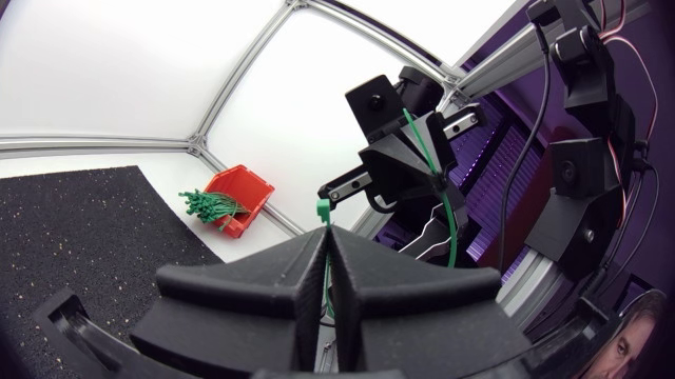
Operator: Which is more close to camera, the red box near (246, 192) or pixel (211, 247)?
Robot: pixel (211, 247)
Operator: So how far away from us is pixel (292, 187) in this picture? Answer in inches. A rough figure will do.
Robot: 34 in
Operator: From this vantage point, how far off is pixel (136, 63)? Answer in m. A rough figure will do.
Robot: 0.44 m
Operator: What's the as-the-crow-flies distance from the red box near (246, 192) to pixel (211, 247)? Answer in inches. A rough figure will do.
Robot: 11 in
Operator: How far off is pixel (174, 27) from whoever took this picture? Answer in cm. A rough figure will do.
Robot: 47 cm
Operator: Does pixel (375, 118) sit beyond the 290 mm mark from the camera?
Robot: no
